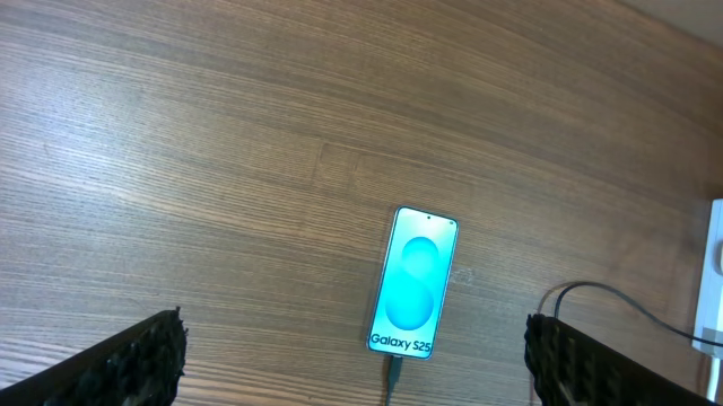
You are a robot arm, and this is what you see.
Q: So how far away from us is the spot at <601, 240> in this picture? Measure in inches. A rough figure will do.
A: 18 inches
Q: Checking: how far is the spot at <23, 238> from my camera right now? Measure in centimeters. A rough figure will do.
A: 29 centimeters
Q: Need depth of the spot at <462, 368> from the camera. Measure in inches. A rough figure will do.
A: 15 inches
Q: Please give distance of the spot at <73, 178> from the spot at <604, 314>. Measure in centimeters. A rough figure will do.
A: 58 centimeters
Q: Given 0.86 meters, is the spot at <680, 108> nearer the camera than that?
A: Yes
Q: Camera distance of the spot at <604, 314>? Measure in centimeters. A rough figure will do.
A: 44 centimeters
